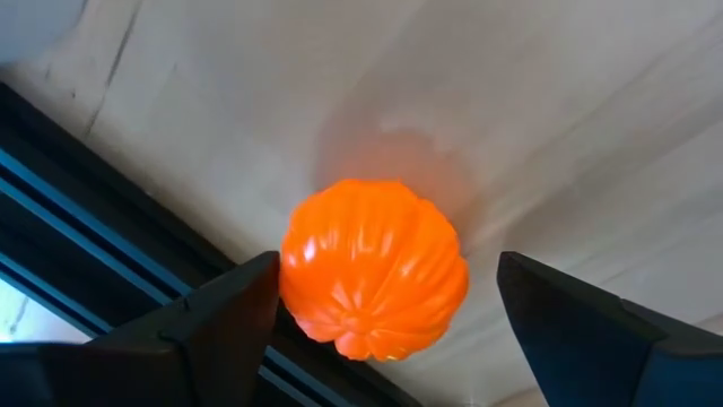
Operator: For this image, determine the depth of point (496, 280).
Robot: 11.4 centimetres.
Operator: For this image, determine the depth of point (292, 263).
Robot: 8.7 centimetres.
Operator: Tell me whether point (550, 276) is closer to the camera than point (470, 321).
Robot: Yes.
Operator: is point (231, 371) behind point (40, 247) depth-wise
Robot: No.
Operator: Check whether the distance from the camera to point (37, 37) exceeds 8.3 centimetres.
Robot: Yes.
